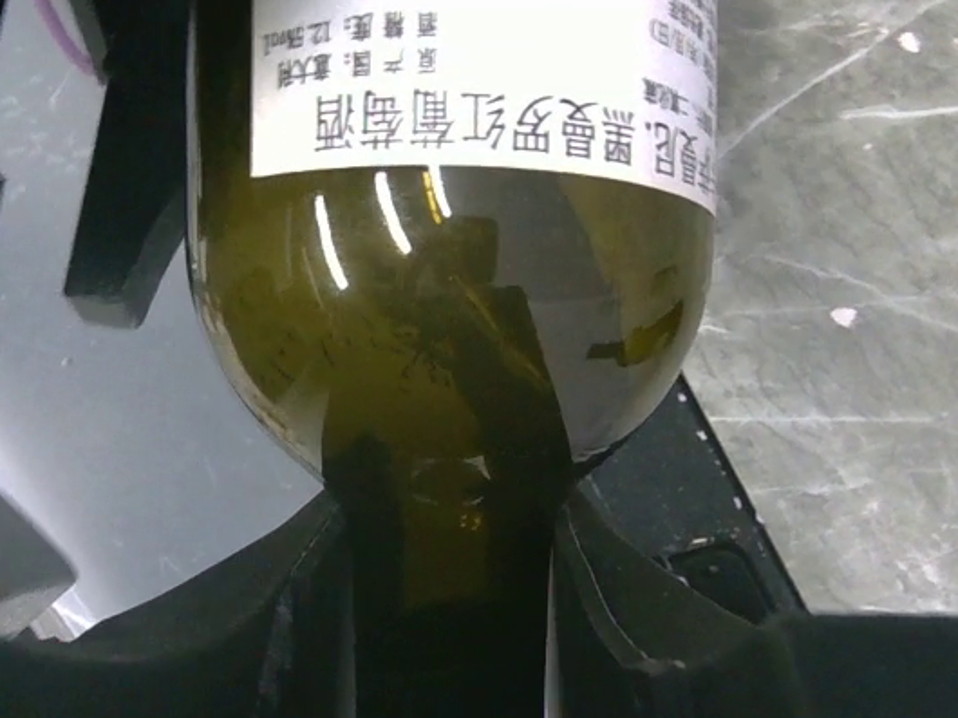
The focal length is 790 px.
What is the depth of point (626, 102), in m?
0.086
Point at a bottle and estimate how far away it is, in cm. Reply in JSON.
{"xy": [449, 246], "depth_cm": 8.6}
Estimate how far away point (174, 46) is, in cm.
14.2
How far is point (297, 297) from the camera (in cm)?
9.1
